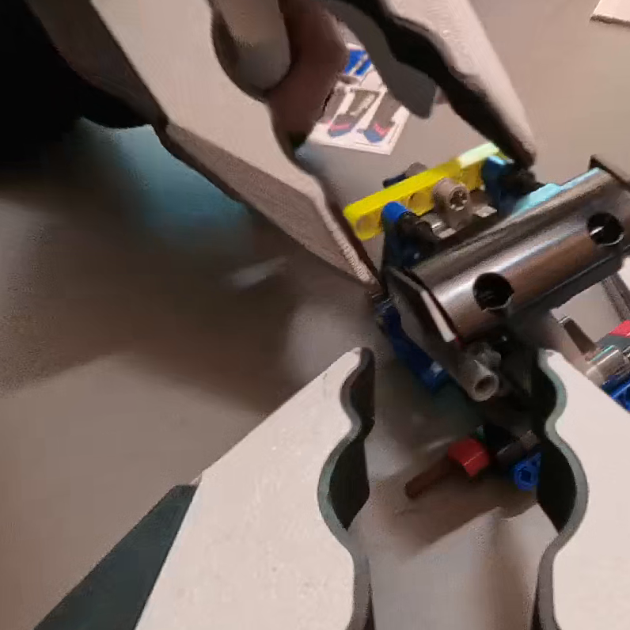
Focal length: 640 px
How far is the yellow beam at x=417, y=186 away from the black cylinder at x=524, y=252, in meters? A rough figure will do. Straight line: 0.04 meters.
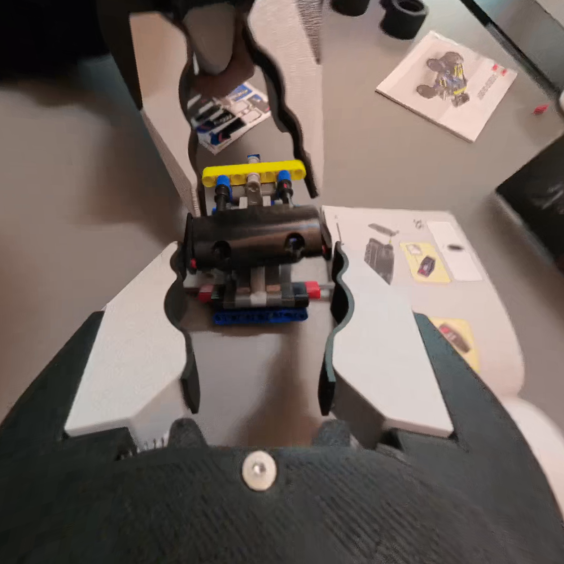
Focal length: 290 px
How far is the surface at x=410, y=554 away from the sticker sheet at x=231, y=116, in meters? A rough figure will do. Straight line: 0.28 meters.
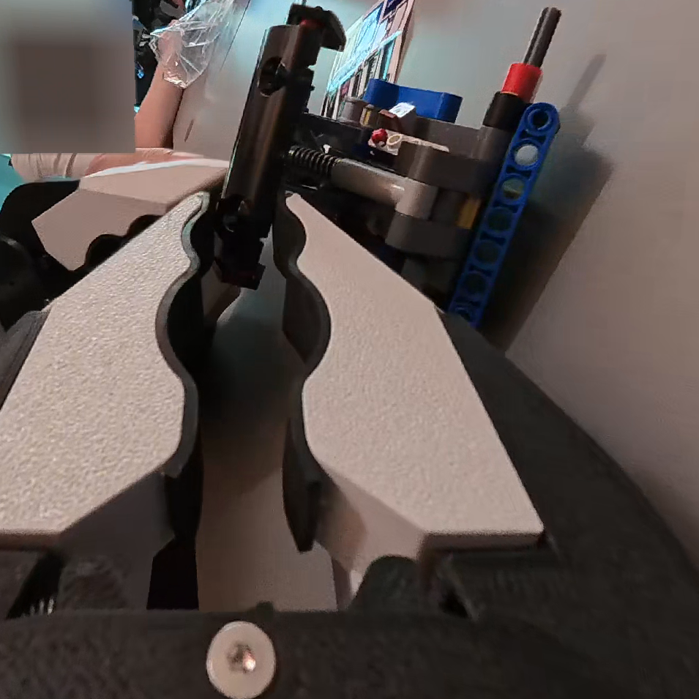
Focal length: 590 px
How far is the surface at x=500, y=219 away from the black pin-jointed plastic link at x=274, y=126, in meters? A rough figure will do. Straight line: 0.05 meters.
